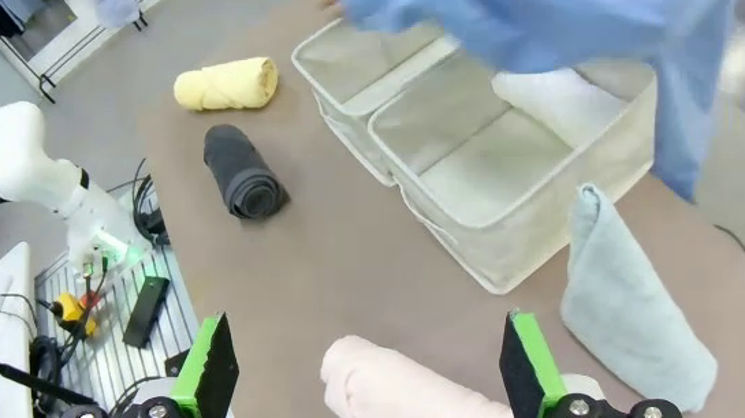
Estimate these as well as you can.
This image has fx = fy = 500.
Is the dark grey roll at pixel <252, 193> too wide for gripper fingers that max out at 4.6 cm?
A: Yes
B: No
A
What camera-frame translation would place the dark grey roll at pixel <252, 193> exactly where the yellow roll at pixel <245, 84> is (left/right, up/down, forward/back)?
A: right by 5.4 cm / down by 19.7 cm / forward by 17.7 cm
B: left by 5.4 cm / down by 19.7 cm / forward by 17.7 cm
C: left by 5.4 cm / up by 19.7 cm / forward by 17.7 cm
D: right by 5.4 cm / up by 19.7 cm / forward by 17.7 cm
C
